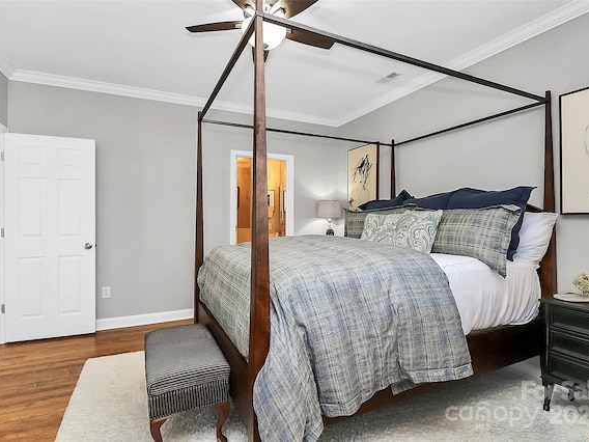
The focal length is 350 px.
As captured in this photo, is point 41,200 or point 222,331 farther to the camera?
point 41,200

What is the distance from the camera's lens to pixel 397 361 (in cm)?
172

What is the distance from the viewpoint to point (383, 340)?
166 cm

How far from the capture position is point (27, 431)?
6.43 ft

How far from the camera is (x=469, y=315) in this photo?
1.99m

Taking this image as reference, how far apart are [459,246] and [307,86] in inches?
100

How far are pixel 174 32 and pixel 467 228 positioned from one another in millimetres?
2660

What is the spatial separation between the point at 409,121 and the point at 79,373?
3.89m

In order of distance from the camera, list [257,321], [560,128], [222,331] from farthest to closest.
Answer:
[560,128] > [222,331] > [257,321]

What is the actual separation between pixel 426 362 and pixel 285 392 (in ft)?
2.53

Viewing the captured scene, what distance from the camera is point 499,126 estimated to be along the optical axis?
2924 millimetres

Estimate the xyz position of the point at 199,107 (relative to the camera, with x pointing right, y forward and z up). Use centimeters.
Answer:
(-116, 436, 139)

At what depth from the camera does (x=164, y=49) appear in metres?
3.12

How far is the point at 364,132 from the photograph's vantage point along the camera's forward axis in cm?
471

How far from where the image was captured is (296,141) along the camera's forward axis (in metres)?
5.02

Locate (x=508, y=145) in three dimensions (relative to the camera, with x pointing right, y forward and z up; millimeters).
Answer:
(1728, 2849, 607)

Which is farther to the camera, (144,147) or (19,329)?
(144,147)

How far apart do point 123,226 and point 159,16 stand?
229cm

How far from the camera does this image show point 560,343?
2.07 metres

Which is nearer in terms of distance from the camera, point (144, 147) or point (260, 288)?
point (260, 288)

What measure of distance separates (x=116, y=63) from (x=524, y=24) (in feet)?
11.5

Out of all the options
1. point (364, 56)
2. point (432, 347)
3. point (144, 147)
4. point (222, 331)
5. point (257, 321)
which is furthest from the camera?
point (144, 147)

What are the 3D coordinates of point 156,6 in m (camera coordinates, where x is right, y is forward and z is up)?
(-0.97, 2.49, 1.50)
